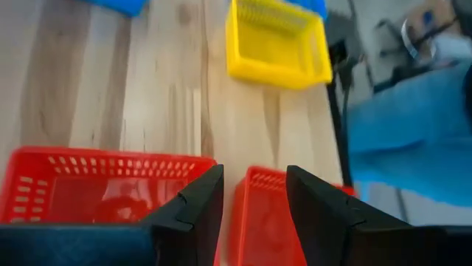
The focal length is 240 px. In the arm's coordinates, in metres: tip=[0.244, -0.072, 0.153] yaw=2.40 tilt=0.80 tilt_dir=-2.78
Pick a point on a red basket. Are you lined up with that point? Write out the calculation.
Red basket: at (264, 242)
Where the gripper would land if lowered straight down: (178, 202)
Error right in the picture: about 0.108 m
Error up in the picture: about -0.044 m
Picture right, in the arm's axes = (cos(yaw), sin(yaw)) = (cos(2.40), sin(2.40)) = (-0.737, 0.675)
Picture up, in the arm's axes = (-sin(yaw), cos(yaw)) = (-0.675, -0.737)
Move = error right * picture right + error up * picture up = 0.108 * (-0.737, 0.675) + (-0.044) * (-0.675, -0.737) = (-0.050, 0.105) m
Goal = tip + move = (0.244, -0.072) + (-0.050, 0.105) = (0.194, 0.033) m
Length of the move = sqrt((-0.050)^2 + 0.105^2) = 0.116 m
Lined up (within 0.02 m)? 0.116 >= 0.02, so no
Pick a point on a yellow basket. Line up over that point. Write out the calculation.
Yellow basket: at (277, 55)
Where the gripper would land if lowered straight down: (178, 202)
Error right in the picture: about 0.141 m
Error up in the picture: about 0.238 m
Picture right, in the arm's axes = (cos(yaw), sin(yaw)) = (cos(2.40), sin(2.40)) = (-0.737, 0.675)
Picture up, in the arm's axes = (-sin(yaw), cos(yaw)) = (-0.675, -0.737)
Move = error right * picture right + error up * picture up = 0.141 * (-0.737, 0.675) + 0.238 * (-0.675, -0.737) = (-0.265, -0.080) m
Goal = tip + move = (0.244, -0.072) + (-0.265, -0.080) = (-0.021, -0.152) m
Length of the move = sqrt((-0.265)^2 + (-0.080)^2) = 0.277 m
Lined up to begin with (within 0.02 m)? 0.277 >= 0.02, so no
